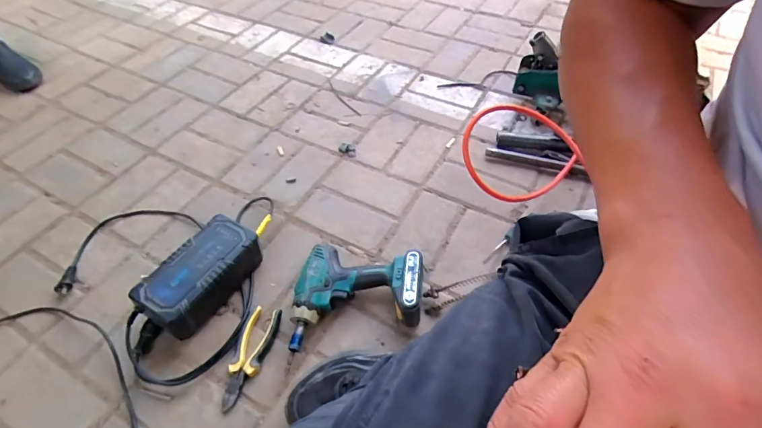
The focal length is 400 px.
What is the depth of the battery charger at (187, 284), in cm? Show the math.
Opposite edges: (152, 321), (250, 228)
True span parallel to the image plane ≈ 22.5 cm
Span in the image = sqrt((250 - 152)^2 + (321 - 228)^2) = 135 px
Distance from the camera = focal length * true span / span in the image = 400 * 22.5 / 135 = 66.7 cm
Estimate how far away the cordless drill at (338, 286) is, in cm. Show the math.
Opposite edges: (292, 306), (420, 306)
True span parallel to the image plane ≈ 20.5 cm
Span in the image = 420 - 292 = 128 px
Distance from the camera = focal length * true span / span in the image = 400 * 20.5 / 128 = 64.1 cm
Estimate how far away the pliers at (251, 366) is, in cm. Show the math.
Opposite edges: (274, 310), (227, 412)
True span parallel to the image plane ≈ 17.3 cm
Span in the image = sqrt((274 - 227)^2 + (412 - 310)^2) = 112 px
Distance from the camera = focal length * true span / span in the image = 400 * 17.3 / 112 = 61.8 cm
